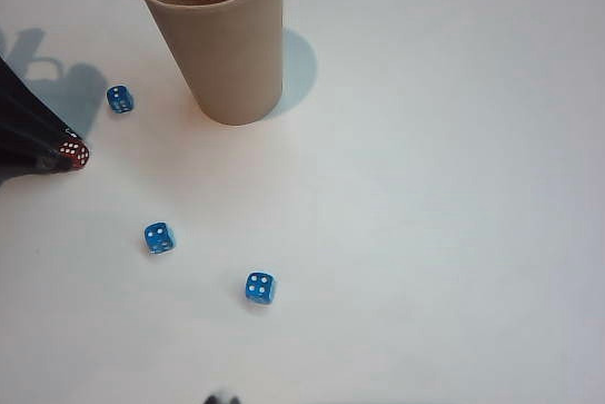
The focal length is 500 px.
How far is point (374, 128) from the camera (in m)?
0.283
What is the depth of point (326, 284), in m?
0.243
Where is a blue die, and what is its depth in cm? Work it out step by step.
Position in the image: (119, 96)
Edges: (115, 86), (124, 111)
Size in pixels = sqrt((124 - 115)**2 + (111 - 86)**2) = 27 px
Real size ~ 1.5 cm
Depth = focal length * real size / size in pixels = 500 * 1.5 / 27 = 27.8 cm
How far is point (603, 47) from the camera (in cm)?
29.3
